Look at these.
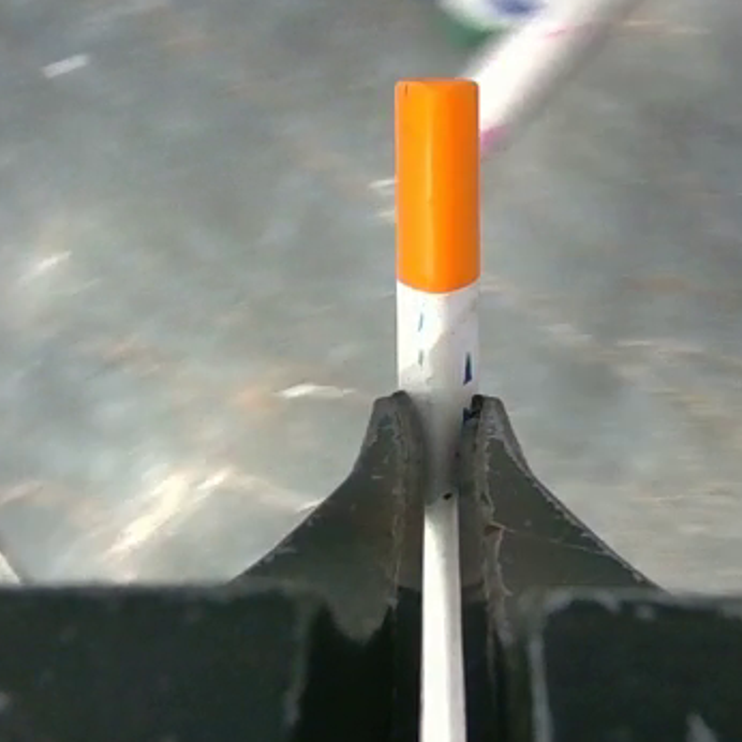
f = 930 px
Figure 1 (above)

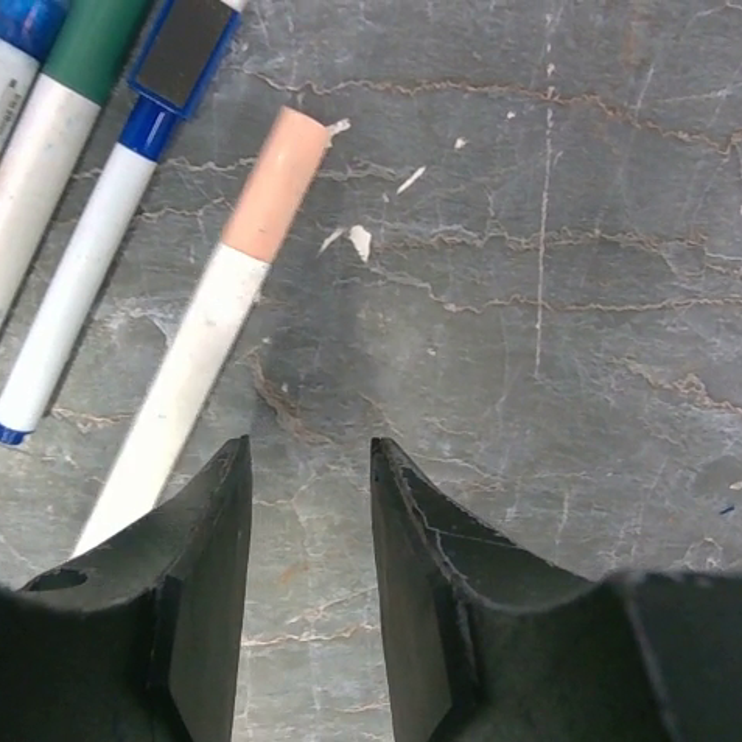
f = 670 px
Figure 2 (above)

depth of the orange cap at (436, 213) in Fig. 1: 134 mm
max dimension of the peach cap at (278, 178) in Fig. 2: 32 mm
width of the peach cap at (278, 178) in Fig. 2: 12 mm
